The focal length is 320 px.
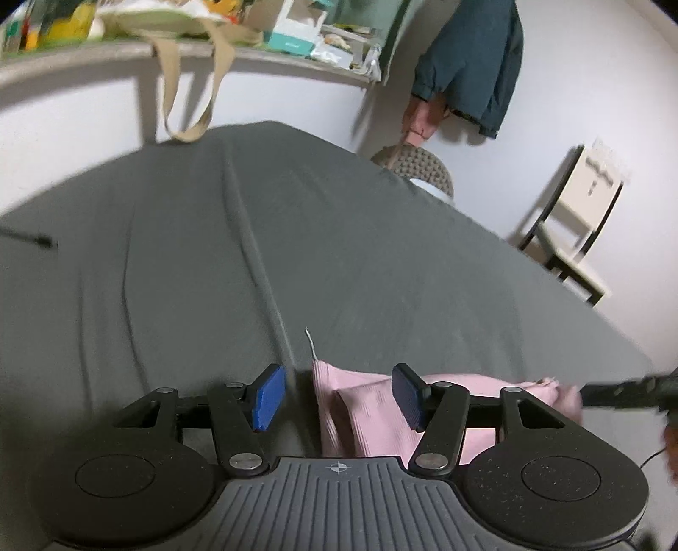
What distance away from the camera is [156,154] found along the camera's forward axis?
33.9 centimetres

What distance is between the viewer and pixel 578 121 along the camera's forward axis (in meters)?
1.160

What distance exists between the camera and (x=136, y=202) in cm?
26.1

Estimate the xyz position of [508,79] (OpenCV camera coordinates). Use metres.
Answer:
(0.777, -1.006, 1.058)

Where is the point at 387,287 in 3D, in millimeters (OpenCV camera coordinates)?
(48, -11, 318)

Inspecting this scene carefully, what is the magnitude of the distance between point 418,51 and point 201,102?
1333 millimetres

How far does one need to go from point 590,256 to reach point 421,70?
1.477 metres

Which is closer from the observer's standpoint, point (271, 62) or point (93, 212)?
point (93, 212)

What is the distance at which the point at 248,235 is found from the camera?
29.0 centimetres

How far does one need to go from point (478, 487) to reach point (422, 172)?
174.4 cm

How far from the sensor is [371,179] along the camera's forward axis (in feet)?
1.759

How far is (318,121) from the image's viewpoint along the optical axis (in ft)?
3.002

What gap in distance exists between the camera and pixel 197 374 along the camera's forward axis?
17.7 centimetres

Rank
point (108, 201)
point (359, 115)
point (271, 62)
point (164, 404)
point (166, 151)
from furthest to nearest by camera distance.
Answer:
1. point (359, 115)
2. point (271, 62)
3. point (166, 151)
4. point (108, 201)
5. point (164, 404)

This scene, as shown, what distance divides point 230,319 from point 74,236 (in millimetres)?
165

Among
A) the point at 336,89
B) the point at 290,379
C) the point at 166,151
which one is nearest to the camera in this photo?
the point at 290,379

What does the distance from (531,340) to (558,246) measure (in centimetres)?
121.9

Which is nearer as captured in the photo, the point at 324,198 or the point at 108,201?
the point at 108,201

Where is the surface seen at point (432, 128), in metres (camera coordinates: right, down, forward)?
(0.420, -0.761, 1.247)

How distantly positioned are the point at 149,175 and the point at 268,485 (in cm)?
36.6

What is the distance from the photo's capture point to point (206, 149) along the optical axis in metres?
0.394

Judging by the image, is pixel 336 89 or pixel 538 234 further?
pixel 538 234

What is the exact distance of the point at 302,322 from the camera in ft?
0.793
